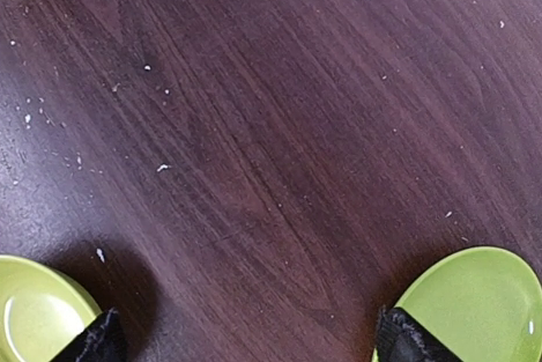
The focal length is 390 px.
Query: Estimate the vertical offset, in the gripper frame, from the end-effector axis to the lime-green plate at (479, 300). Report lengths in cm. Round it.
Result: down 12
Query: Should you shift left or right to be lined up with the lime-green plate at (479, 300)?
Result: right
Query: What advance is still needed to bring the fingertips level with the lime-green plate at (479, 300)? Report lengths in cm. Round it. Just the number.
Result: 10
